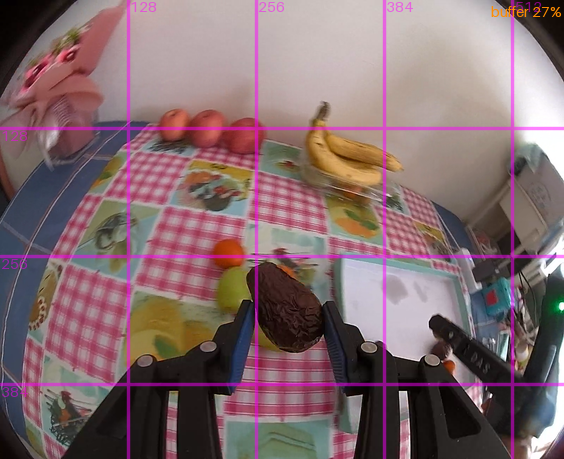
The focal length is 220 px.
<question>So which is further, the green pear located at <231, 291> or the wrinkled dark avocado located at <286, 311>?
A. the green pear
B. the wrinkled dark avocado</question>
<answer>A</answer>
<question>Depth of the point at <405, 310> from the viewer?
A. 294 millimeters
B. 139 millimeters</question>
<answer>A</answer>
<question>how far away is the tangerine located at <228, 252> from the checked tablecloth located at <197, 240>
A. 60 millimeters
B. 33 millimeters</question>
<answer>A</answer>
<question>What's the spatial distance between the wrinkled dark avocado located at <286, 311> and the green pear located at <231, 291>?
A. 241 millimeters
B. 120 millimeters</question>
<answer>B</answer>
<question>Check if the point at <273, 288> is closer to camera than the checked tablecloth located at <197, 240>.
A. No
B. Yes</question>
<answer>B</answer>
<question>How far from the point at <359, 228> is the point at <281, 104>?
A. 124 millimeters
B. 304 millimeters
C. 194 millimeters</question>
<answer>B</answer>
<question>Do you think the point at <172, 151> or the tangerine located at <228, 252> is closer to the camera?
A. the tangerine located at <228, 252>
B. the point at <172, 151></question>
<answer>A</answer>
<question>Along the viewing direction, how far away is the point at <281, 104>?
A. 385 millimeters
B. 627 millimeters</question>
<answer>A</answer>
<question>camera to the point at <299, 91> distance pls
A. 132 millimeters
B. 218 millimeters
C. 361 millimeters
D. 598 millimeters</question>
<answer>C</answer>
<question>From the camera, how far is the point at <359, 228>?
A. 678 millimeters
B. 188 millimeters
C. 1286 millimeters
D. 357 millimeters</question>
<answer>D</answer>
